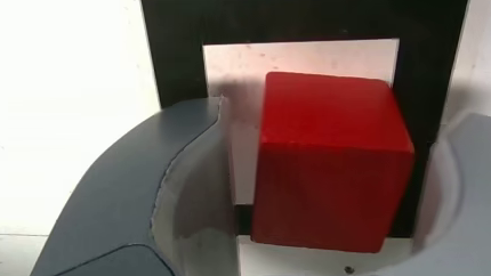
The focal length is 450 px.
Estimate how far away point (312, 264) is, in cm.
19.7
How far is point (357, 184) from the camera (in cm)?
12.1
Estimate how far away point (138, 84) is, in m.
0.155
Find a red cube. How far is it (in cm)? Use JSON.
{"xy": [335, 154], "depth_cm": 11.8}
